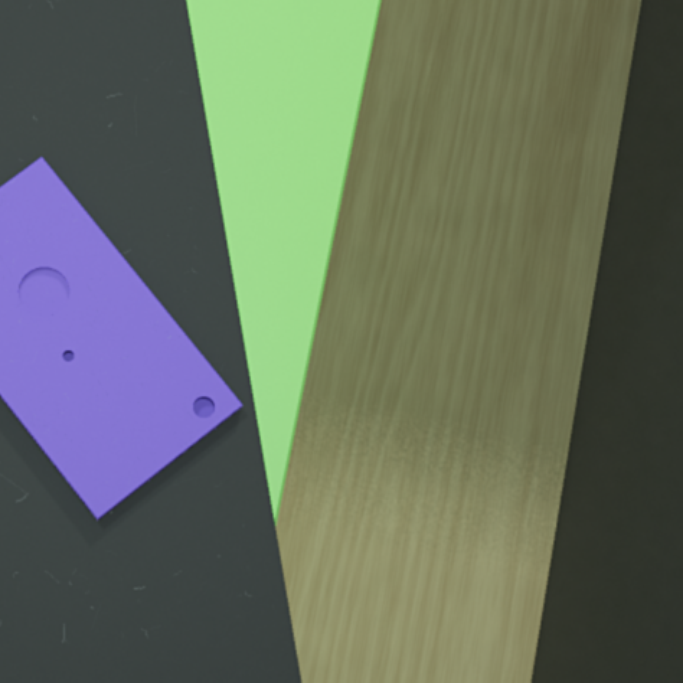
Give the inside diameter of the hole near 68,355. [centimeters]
0.8 cm
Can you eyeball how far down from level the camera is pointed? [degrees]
75°
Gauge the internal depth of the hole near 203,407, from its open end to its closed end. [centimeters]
1.0 cm
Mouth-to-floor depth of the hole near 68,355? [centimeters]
1.0 cm
